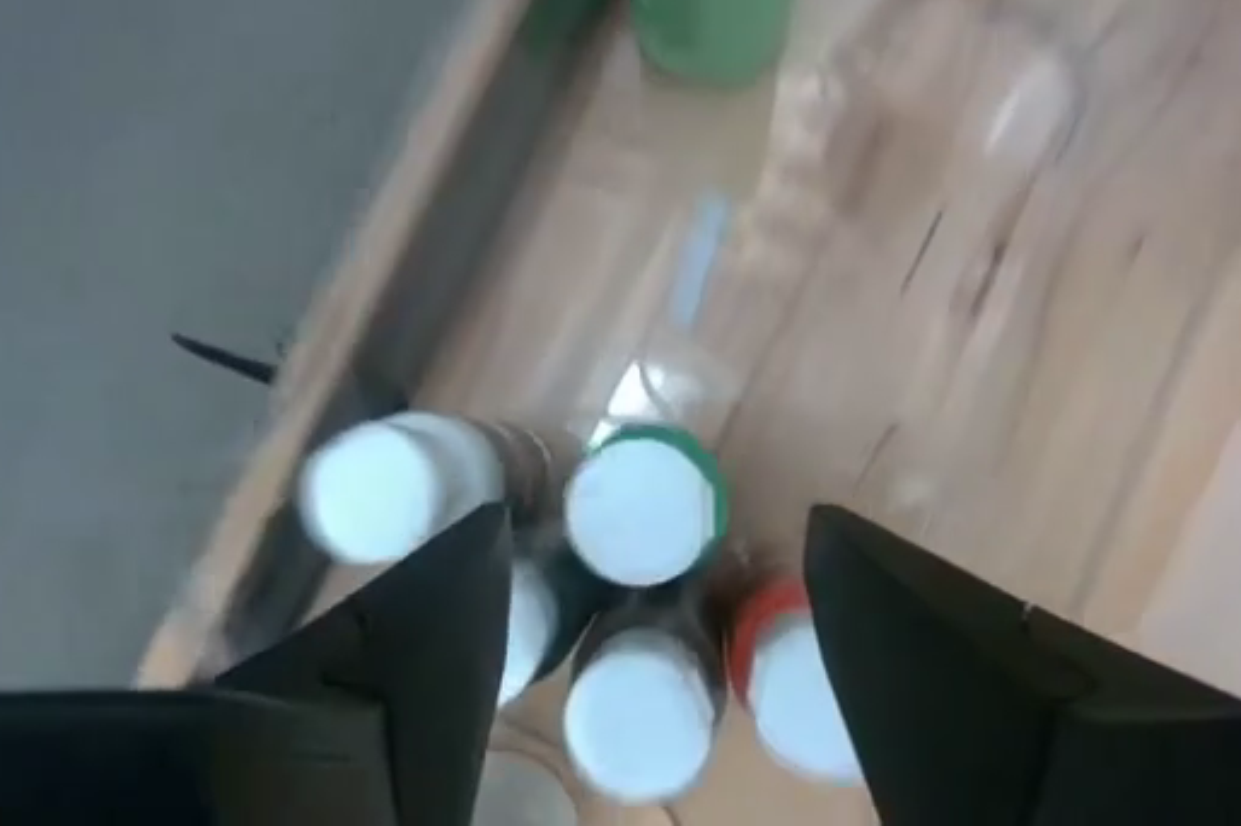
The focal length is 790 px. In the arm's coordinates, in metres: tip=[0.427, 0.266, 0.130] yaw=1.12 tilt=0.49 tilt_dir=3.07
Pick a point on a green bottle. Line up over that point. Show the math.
Green bottle: at (711, 1)
Spot straight below the gripper: (696, 526)
Gap right in the image: about 0.002 m
Gap up in the image: about 0.127 m
Image right, in the arm's axes = (cos(yaw), sin(yaw)) = (cos(1.12), sin(1.12)) = (0.436, 0.900)
Image up, in the arm's axes = (-sin(yaw), cos(yaw)) = (-0.900, 0.436)
Move = gap right * image right + gap up * image up = 0.002 * (0.436, 0.900) + 0.127 * (-0.900, 0.436) = (-0.113, 0.057) m
Target = tip + move = (0.427, 0.266) + (-0.113, 0.057) = (0.314, 0.323) m
Distance to move = sqrt((-0.113)^2 + 0.057^2) = 0.127 m
Already lined up (within 0.02 m)? 0.127 >= 0.02, so no
